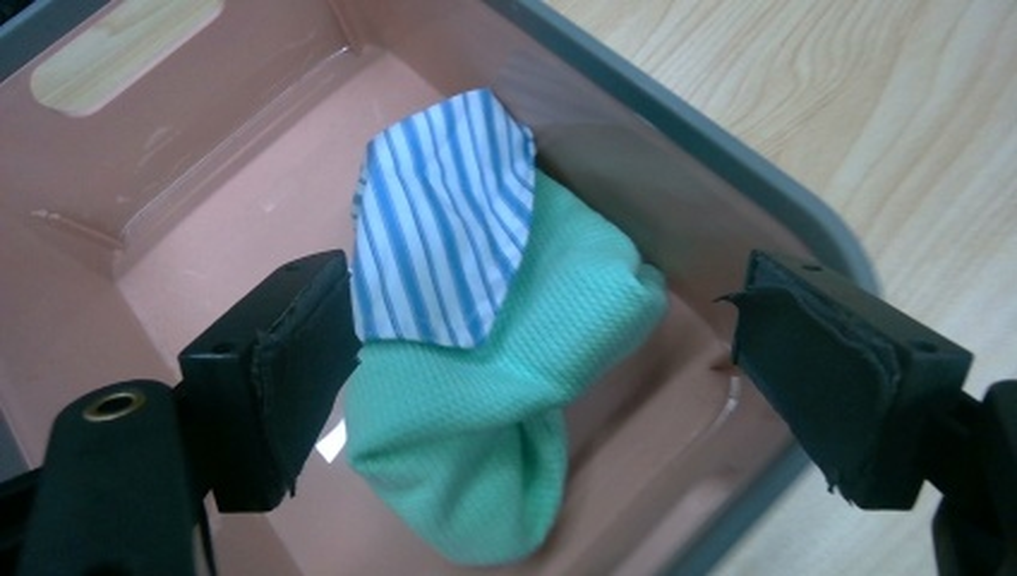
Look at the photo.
The true width of the blue-and-white striped cloth @ (x=444, y=217) is 58 millimetres.
The green cloth @ (x=504, y=406) sits 152 millimetres from the camera.
The blue-and-white striped cloth @ (x=444, y=217) sits 167 millimetres from the camera.
